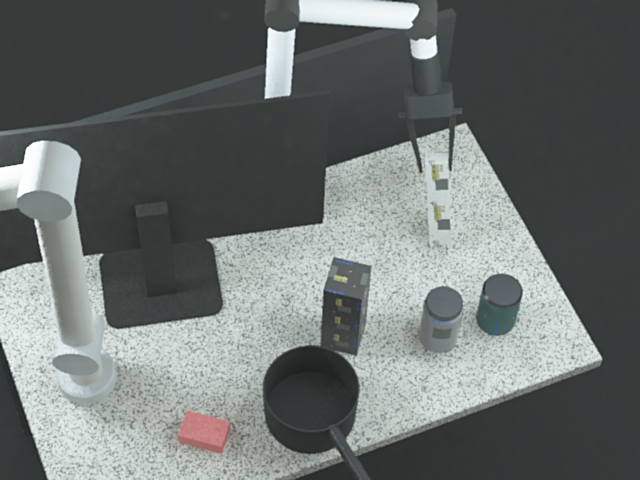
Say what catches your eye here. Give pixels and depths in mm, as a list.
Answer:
- box (345,305): 2613 mm
- block (204,432): 2629 mm

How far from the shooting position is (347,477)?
142.09 inches

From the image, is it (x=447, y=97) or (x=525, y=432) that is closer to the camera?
(x=447, y=97)

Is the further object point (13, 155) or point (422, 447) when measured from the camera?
point (422, 447)

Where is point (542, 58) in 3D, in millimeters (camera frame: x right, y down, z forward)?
(645, -526, 4338)

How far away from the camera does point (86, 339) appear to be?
2542 millimetres

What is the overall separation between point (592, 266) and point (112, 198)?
5.797ft

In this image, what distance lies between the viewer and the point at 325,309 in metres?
2.642

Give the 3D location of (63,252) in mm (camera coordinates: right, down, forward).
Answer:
(-394, 19, 2300)

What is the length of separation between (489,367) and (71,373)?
2.486ft

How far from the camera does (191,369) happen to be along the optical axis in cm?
273.0

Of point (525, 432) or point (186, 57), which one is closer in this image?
point (525, 432)

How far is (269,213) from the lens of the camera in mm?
2685

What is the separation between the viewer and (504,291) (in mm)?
2709

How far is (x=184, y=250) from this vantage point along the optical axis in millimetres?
2858

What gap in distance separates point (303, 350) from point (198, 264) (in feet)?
1.012

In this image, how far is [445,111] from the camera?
2668 millimetres

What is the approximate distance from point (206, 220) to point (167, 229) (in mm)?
81
